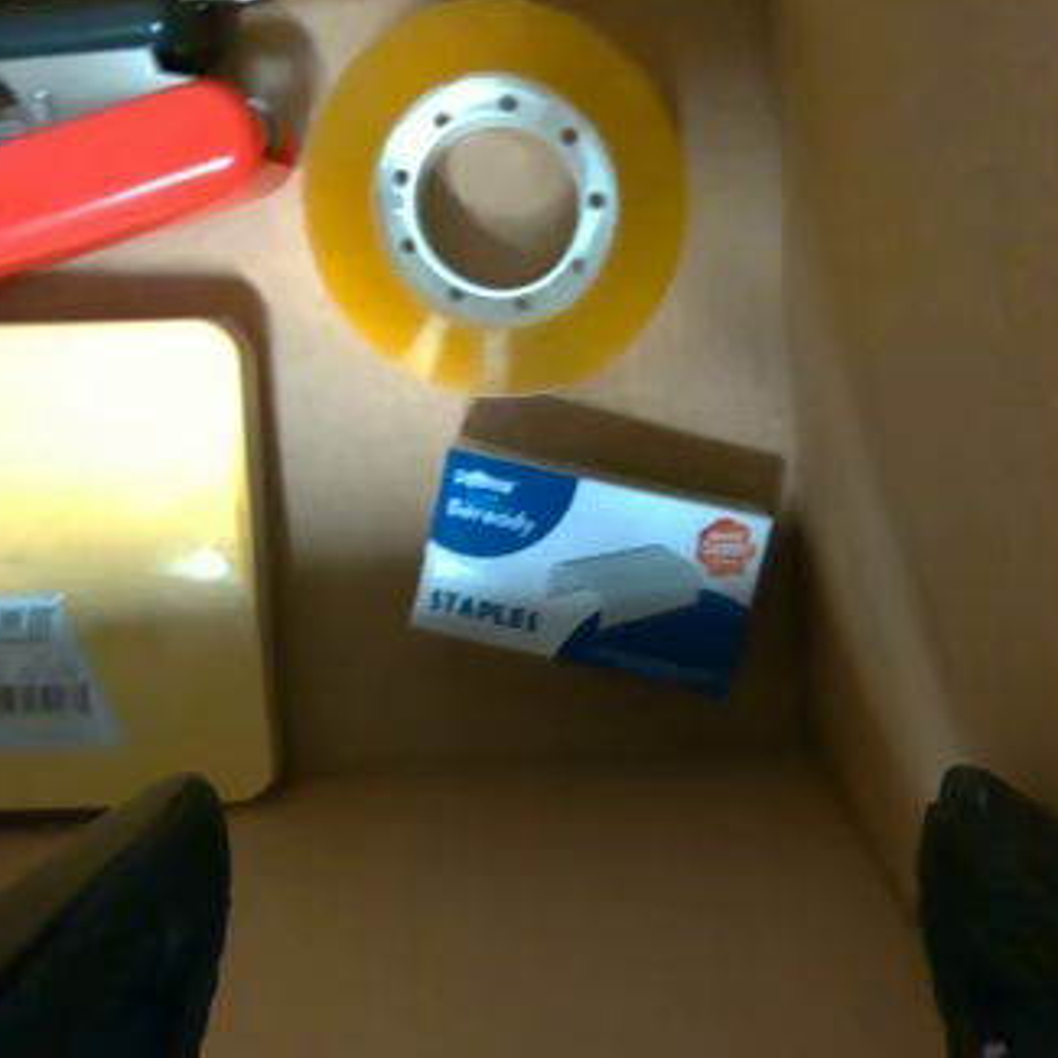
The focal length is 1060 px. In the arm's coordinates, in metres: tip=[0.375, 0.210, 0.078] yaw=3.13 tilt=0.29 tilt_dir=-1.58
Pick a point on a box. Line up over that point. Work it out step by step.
Box: at (590, 571)
Spot straight below the gripper: (564, 621)
Gap right in the image ≈ 0.004 m
Gap up in the image ≈ 0.009 m
Image right, in the arm's axes = (cos(yaw), sin(yaw)) = (cos(3.13), sin(3.13)) = (-1.000, 0.012)
Image up, in the arm's axes = (-sin(yaw), cos(yaw)) = (-0.012, -1.000)
Move = gap right × image right + gap up × image up = 0.004 × (-1.000, 0.012) + 0.009 × (-0.012, -1.000) = (-0.004, -0.009) m
Goal = tip + move = (0.375, 0.210) + (-0.004, -0.009) = (0.371, 0.201) m
Length of the move = √((-0.004)² + (-0.009)²) = 0.010 m
Lined up to begin with (within 0.02 m)? 0.010 < 0.02, so yes
